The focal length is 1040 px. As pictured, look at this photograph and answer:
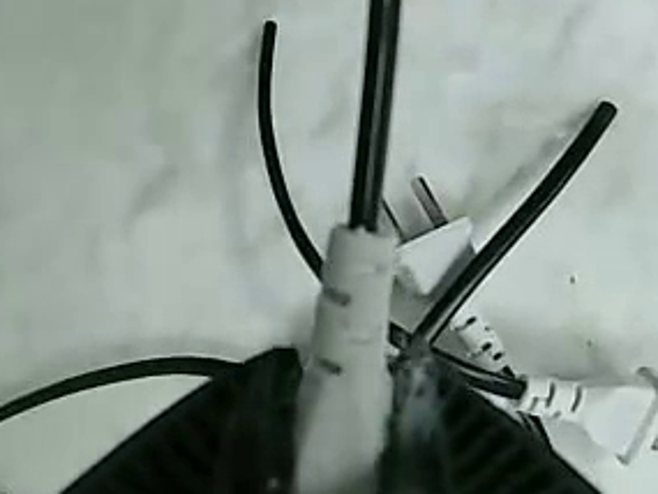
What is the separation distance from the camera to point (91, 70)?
0.271 metres

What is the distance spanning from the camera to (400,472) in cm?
12.0

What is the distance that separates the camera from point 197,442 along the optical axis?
117mm

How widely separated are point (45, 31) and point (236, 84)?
0.050m

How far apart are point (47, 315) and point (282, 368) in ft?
0.482

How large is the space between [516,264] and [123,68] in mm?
113

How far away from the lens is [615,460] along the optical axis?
10.28 inches

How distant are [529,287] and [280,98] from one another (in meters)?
0.081

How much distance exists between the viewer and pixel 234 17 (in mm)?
273

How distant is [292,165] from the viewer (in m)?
0.269

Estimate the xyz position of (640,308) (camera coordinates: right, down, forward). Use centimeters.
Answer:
(8.1, 1.6, 26.5)

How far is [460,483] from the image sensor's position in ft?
0.360

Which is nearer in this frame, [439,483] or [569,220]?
[439,483]

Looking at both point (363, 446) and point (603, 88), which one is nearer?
point (363, 446)

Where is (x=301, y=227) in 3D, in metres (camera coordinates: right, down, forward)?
(-0.007, -0.005, 0.260)

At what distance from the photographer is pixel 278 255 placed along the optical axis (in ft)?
0.873

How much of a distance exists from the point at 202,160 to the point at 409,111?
5.5 centimetres

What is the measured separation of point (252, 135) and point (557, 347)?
96 mm

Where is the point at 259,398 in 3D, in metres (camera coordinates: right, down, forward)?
(-0.008, 0.018, 0.125)

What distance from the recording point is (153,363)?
0.262 m
